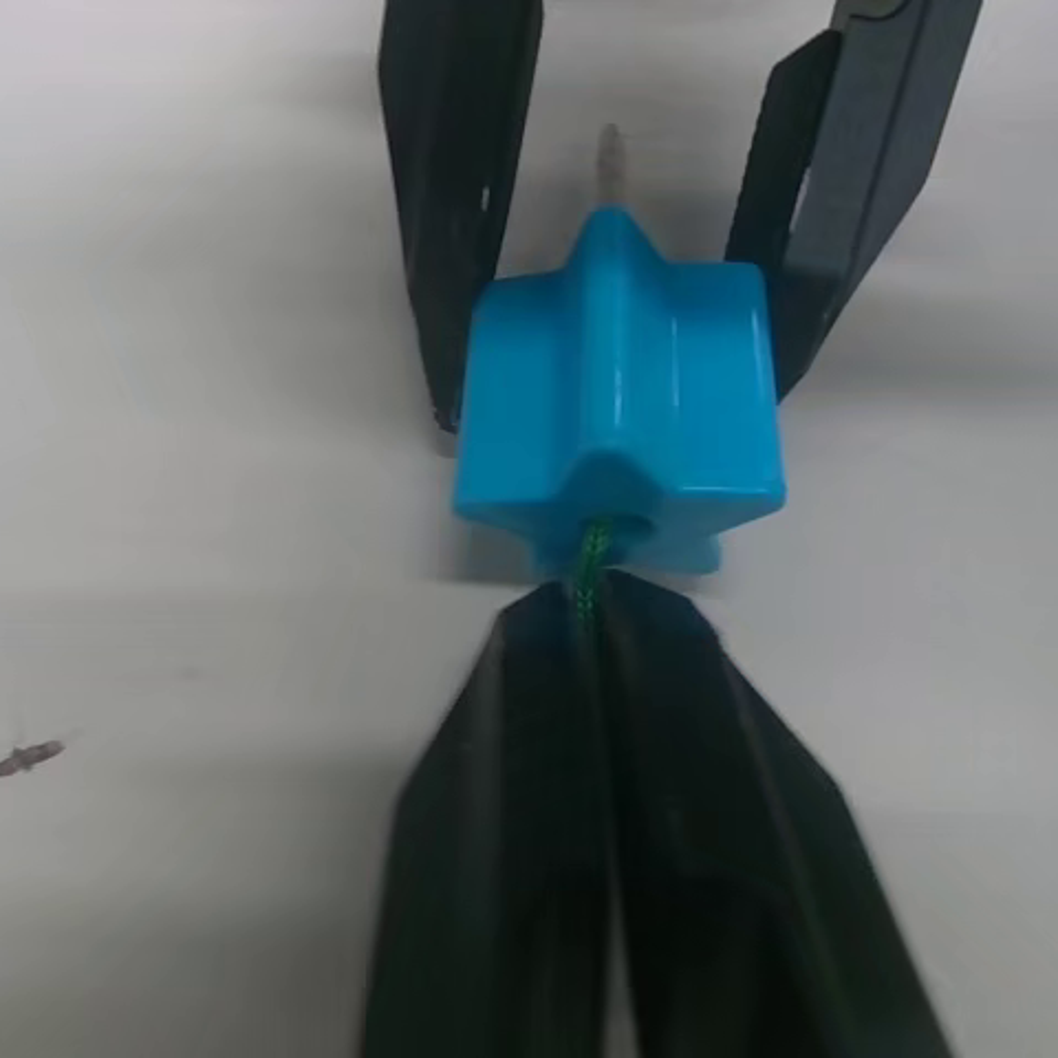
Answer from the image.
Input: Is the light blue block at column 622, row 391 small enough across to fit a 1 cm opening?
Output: No
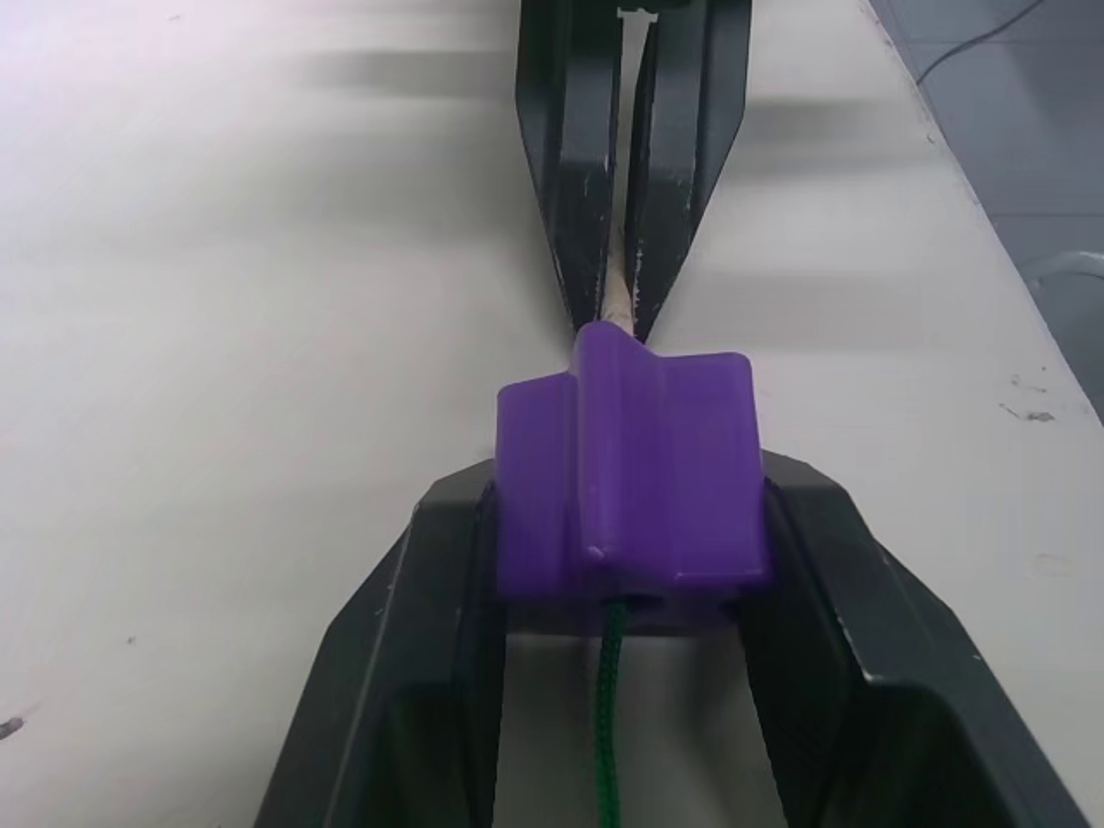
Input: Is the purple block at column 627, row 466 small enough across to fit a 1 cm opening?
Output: No
